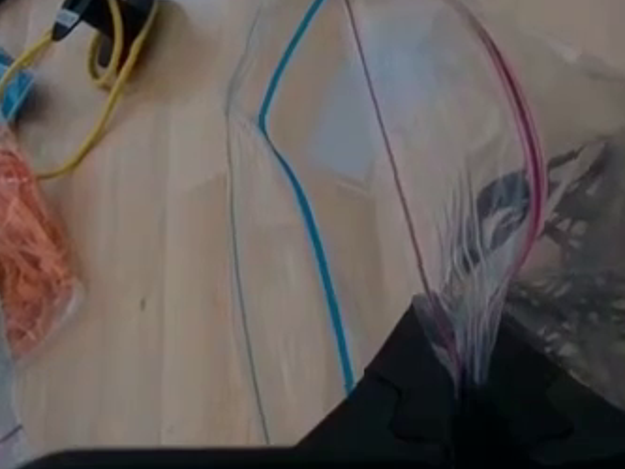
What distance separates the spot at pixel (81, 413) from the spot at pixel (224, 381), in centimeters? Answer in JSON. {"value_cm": 9.9}
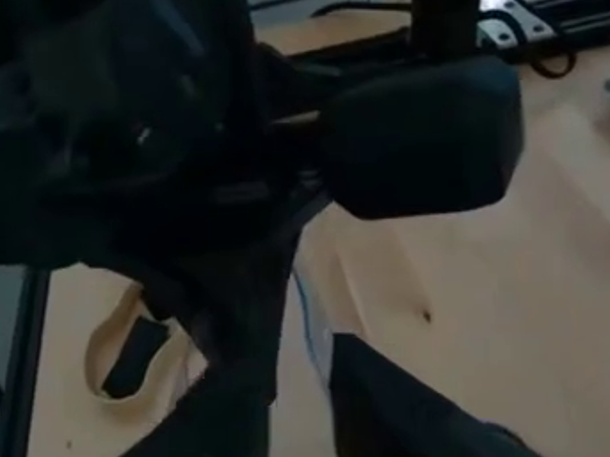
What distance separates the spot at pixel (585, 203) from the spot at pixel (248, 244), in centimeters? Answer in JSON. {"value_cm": 31.8}
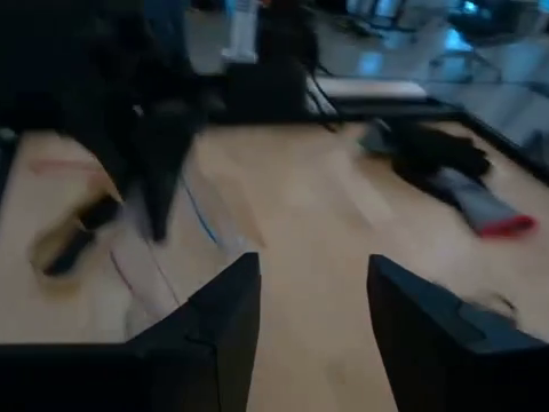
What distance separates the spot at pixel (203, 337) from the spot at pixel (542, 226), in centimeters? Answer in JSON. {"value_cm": 55.8}
